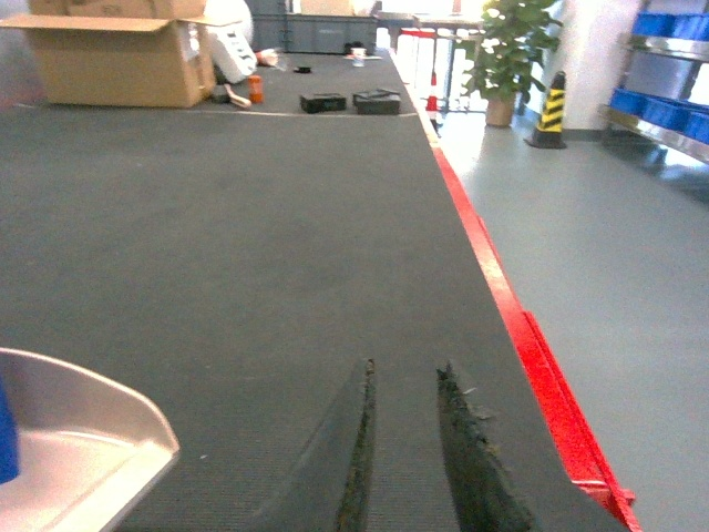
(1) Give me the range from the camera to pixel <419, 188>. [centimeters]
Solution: 86.9 centimeters.
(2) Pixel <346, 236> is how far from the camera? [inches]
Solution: 27.3 inches.
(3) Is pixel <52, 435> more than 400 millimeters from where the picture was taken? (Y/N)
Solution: N.
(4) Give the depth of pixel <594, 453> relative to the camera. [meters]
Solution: 0.346 meters.
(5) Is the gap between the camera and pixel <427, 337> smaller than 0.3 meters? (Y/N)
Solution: N.
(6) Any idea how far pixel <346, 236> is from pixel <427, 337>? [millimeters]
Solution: 261 millimeters.
